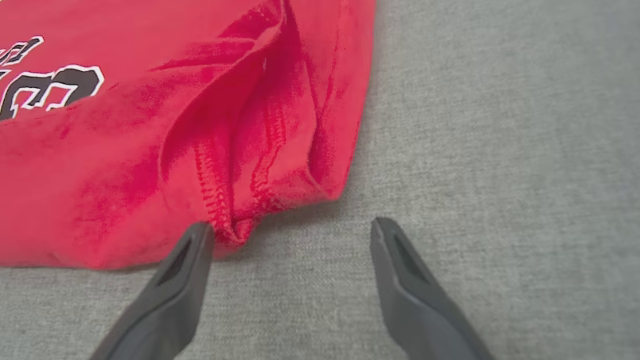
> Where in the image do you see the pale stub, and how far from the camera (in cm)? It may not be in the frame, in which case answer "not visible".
not visible
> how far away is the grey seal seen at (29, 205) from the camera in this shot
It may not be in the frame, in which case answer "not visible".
not visible
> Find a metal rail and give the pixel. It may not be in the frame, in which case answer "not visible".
not visible
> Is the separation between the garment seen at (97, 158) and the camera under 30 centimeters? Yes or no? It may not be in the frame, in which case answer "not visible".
yes
